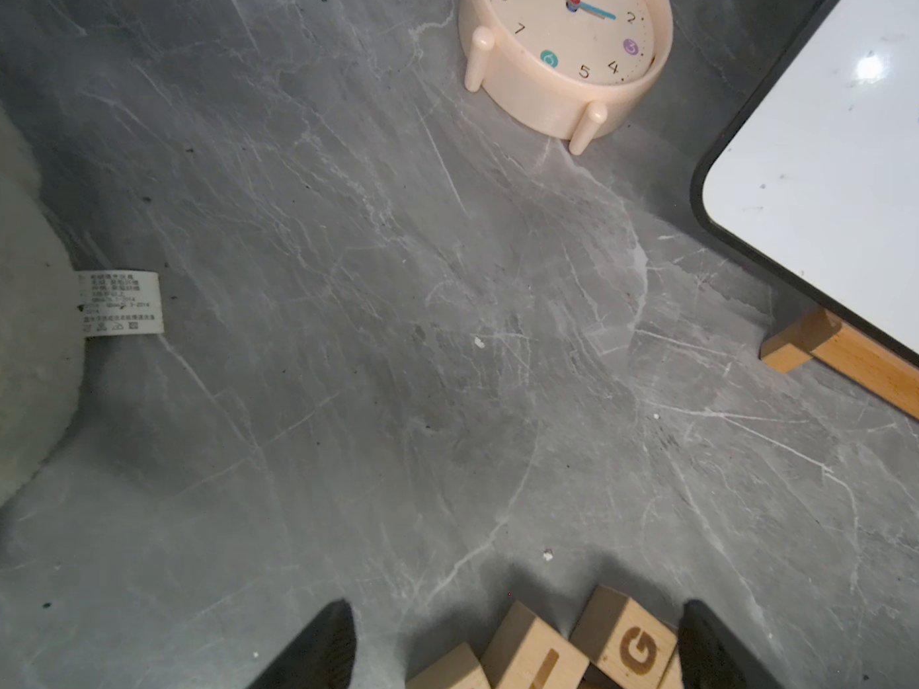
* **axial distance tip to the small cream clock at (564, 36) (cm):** 24
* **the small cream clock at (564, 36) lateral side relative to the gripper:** right
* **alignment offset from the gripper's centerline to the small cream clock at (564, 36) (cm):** right 2 and up 13
